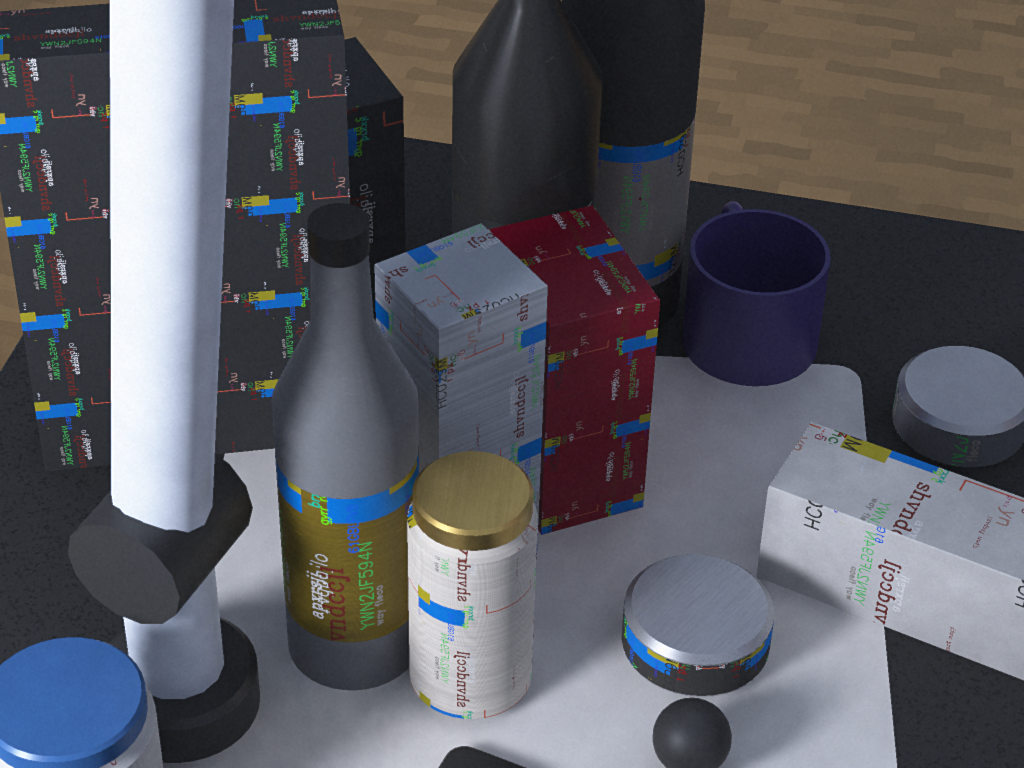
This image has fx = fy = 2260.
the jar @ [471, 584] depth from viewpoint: 1.17 m
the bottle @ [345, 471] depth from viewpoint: 1.15 m
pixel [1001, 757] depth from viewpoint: 1.24 m
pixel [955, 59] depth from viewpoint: 3.42 m
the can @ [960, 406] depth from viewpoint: 1.40 m
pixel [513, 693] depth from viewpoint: 1.25 m
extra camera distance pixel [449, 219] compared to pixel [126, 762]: 0.50 m
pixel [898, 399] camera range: 1.42 m
